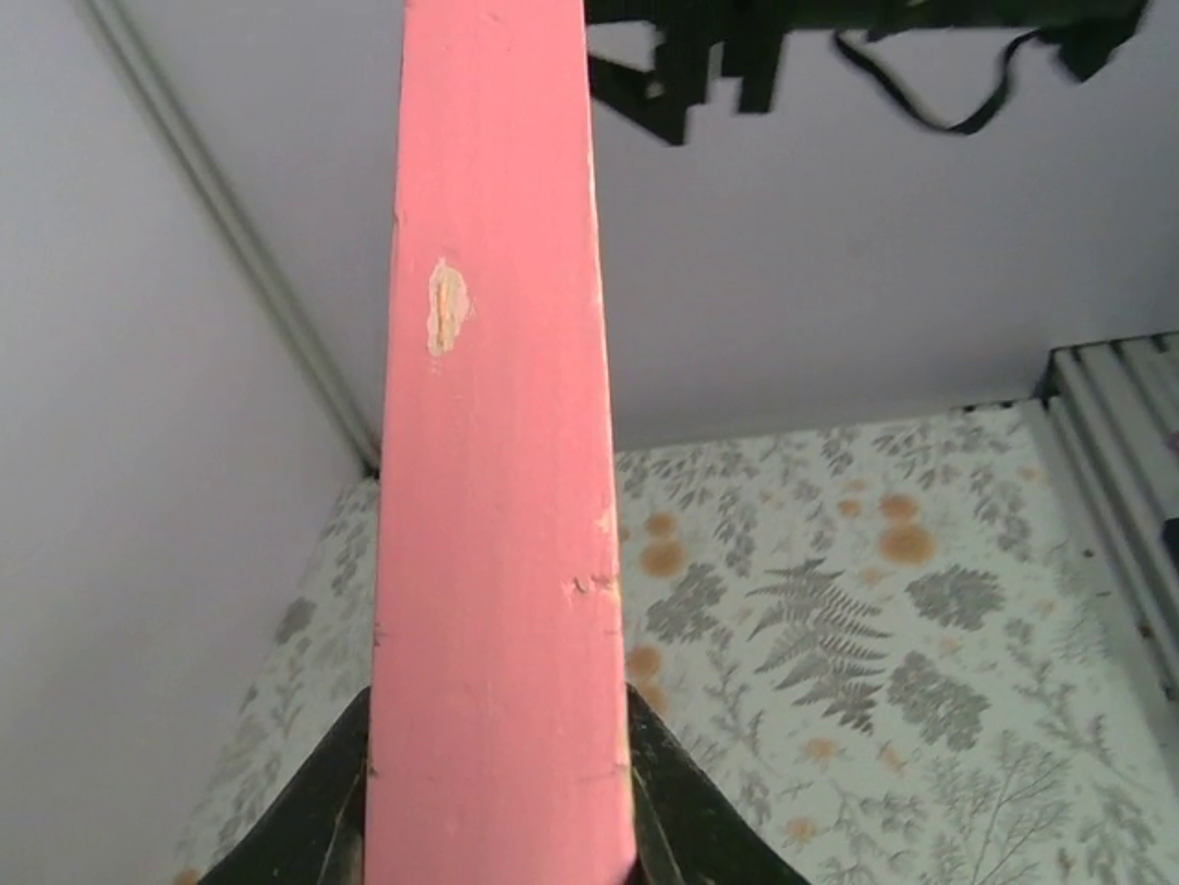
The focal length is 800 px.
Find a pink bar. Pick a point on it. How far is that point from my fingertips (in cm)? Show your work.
Where the fingertips would meet: at (495, 729), depth ≈ 9.5 cm
Pink bar: at (496, 738), depth ≈ 6.6 cm
Ahead = object depth - fingertip depth = 6.6 - 9.5 = -2.9 cm
Right of the fingertips ≈ -0.1 cm
Down from the fingertips ≈ -1.0 cm
Total distance = sqrt(ahead^2 + right^2 + down^2) = sqrt((-2.9)^2 + (-0.1)^2 + (-1.0)^2) = 3.1 cm
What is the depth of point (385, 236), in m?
0.797
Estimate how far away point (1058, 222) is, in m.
0.650
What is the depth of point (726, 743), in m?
0.570
